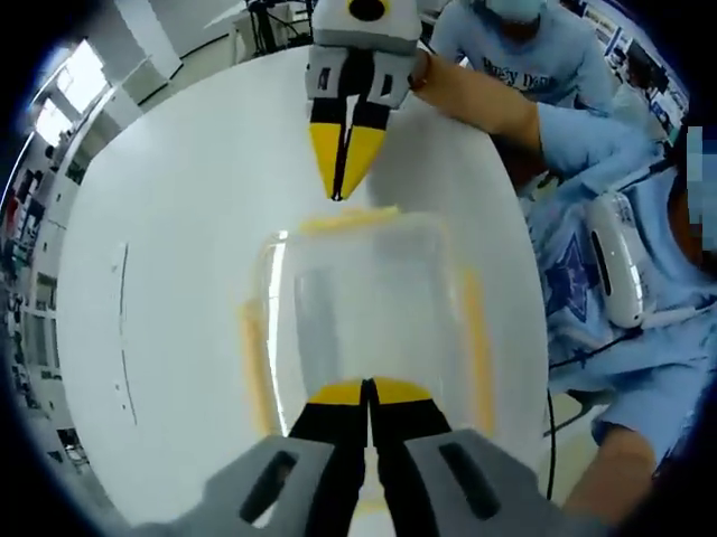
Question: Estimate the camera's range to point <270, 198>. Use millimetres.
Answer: Depth: 238 millimetres.

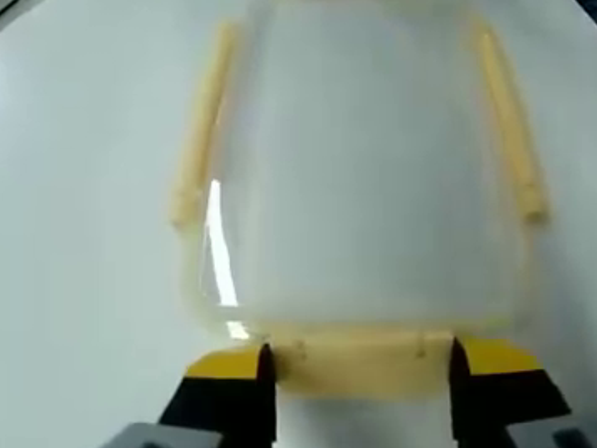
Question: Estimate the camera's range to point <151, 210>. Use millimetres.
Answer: Depth: 161 millimetres.

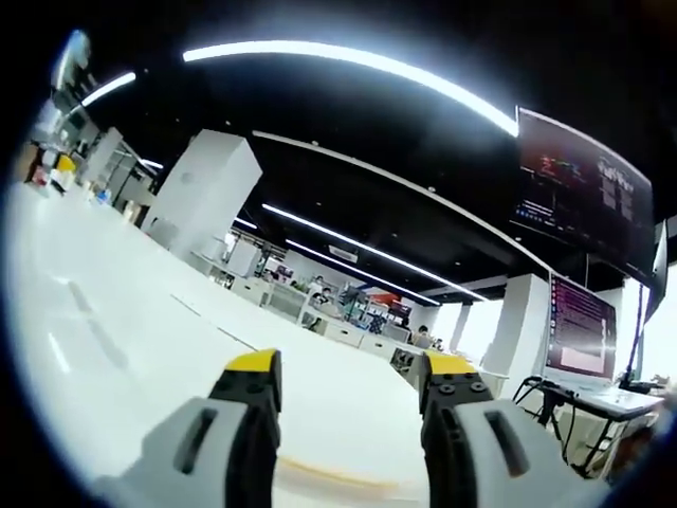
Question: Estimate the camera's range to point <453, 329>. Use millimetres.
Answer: Depth: 4843 millimetres.

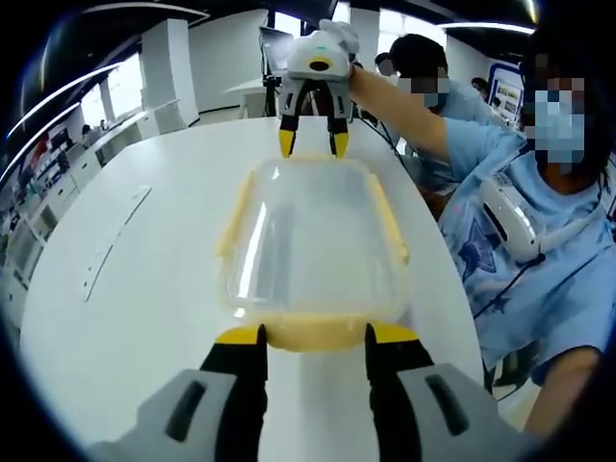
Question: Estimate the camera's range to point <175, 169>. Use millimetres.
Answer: Depth: 404 millimetres.

